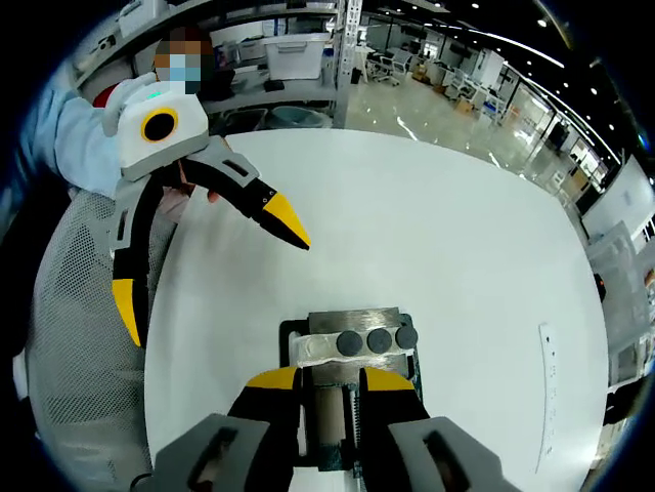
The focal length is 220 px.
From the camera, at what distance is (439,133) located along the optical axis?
2160mm

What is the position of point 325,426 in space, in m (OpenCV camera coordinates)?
(-0.004, 0.139, 0.142)

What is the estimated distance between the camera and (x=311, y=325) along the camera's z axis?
16.7cm

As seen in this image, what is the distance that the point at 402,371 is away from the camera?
15.4cm

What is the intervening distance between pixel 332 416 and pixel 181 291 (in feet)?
0.69

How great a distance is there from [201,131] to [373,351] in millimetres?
207

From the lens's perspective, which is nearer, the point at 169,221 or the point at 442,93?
the point at 169,221

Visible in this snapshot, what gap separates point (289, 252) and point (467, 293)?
23.4 centimetres

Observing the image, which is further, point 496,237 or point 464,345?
point 496,237

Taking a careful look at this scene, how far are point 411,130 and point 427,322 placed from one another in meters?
2.62

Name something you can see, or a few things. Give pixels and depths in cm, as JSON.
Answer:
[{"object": "grey stopper", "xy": [380, 339], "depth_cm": 14.6}]

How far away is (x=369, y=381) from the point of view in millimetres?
85

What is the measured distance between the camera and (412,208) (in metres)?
0.30

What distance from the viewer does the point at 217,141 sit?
0.15 meters

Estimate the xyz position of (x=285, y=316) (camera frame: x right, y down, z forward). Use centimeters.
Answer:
(-4.6, 5.6, 21.2)

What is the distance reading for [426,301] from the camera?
0.23 m

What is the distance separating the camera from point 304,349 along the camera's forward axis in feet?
0.51

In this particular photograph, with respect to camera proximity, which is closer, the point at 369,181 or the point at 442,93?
the point at 369,181
